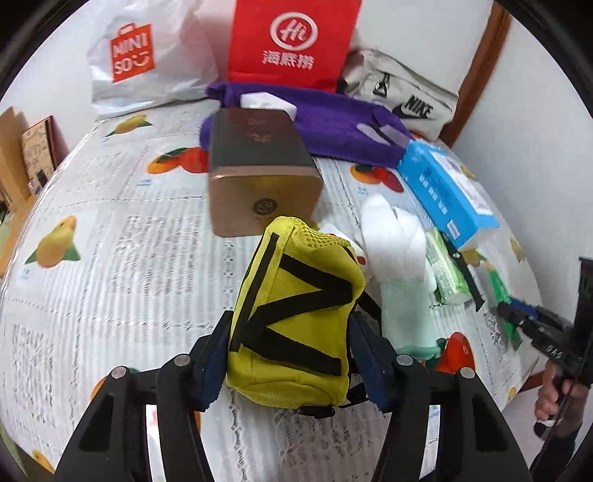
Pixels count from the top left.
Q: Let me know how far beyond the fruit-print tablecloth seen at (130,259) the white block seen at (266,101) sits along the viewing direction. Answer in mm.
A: 131 mm
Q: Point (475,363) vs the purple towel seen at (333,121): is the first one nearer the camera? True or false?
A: True
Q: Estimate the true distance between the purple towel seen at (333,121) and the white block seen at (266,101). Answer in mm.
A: 131 mm
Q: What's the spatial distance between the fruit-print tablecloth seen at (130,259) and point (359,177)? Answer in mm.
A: 265 mm
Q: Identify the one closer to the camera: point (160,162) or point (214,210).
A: Point (214,210)
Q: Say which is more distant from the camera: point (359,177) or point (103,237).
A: Point (359,177)
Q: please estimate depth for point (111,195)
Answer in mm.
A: 176 mm
